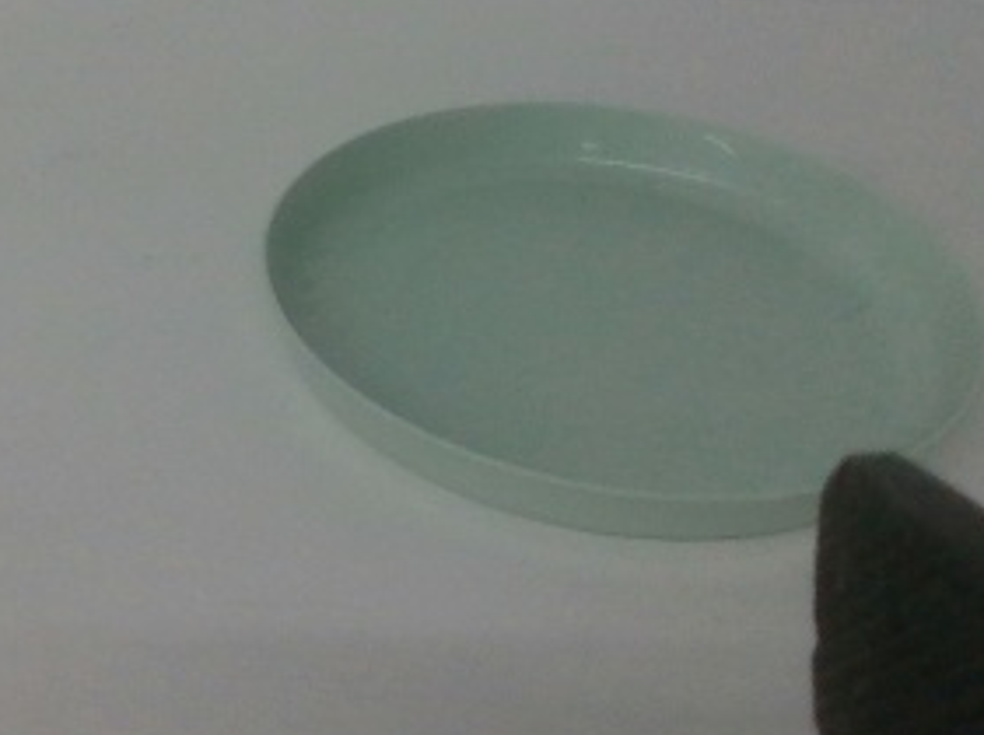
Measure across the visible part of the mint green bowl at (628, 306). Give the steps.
Actual span ≈ 18.1 cm
Edges: (267, 251), (967, 391)
Span in the image = √((967 - 267)² + (391 - 251)²) = 714 px
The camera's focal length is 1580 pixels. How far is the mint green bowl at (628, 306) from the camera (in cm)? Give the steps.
Depth = focal length × actual span / span in the image = 1580 × 18.1 / 714 = 40.1 cm
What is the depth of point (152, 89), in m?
0.543
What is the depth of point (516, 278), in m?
0.439
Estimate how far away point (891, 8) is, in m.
0.635
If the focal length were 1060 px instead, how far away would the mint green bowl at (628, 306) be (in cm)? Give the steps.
Depth = focal length × actual span / span in the image = 1060 × 18.1 / 714 = 26.9 cm
